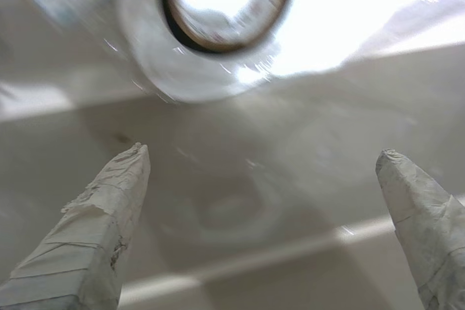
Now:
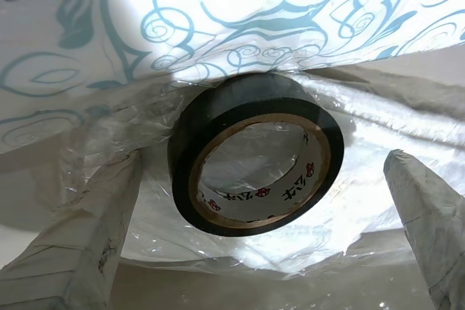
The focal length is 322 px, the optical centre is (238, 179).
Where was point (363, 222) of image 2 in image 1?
[358, 37]
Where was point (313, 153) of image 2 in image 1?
out of view
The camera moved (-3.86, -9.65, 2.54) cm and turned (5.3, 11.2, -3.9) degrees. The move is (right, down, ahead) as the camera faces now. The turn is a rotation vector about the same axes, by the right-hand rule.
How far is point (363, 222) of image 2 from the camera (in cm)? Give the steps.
In image 1: (358, 37)
Lens distortion: small
Corrected for the turn = (358, 37) rotated by (-5.3, -11.2, 3.9) degrees = (295, 83)
Shift in y = 83 - 222 = -139 px
Pixels from centre = 83 - 179 = -96 px
Depth = (focal length * move down - pixels from centre * move ahead) / shift = (322 * (-9.65) - (-96) * 2.54) / (-139) = (-3107.3 - (-243.84)) / (-139) = -2863.46 / (-139) = 20.6 cm
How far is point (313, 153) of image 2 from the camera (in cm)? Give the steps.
In image 1: out of view, so can't triangulate
Estimated depth ~ 14.6 cm
